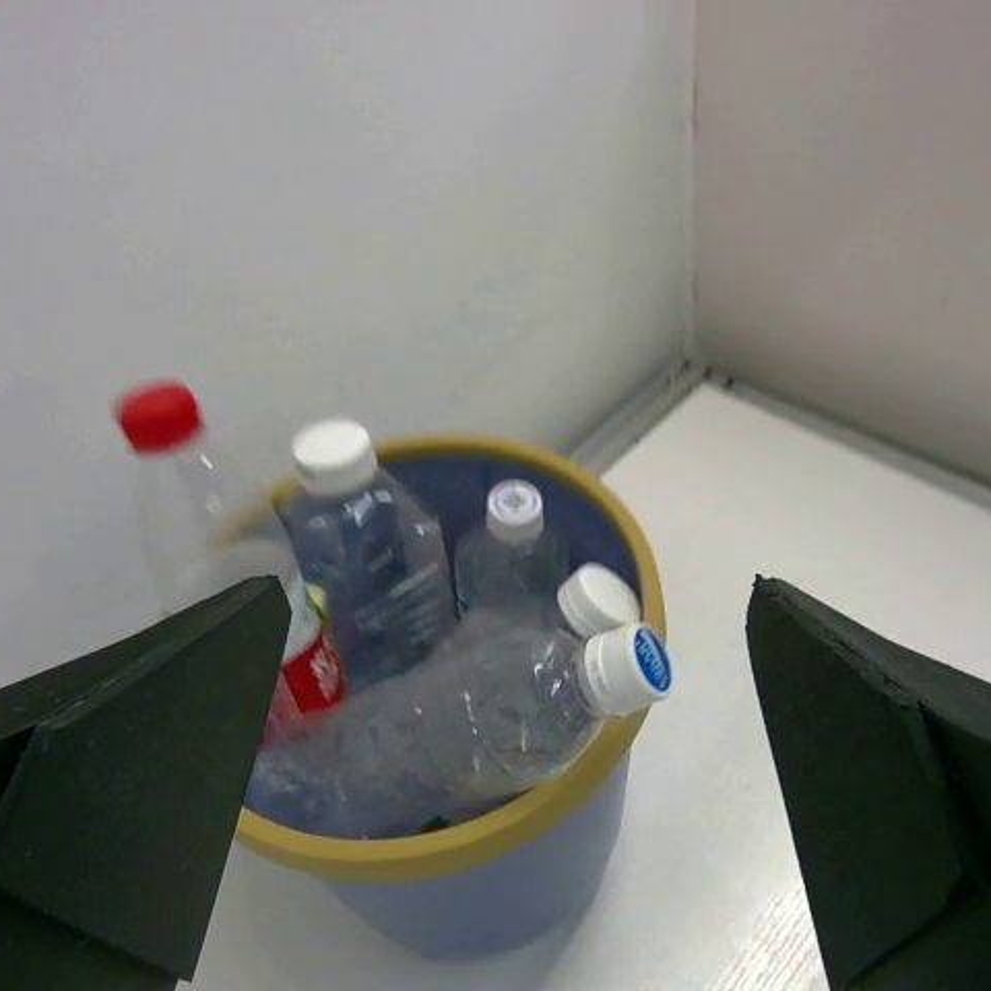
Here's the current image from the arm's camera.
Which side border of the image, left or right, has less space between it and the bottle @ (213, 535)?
Left
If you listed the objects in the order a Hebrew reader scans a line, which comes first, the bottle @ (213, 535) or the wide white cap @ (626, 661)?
The wide white cap
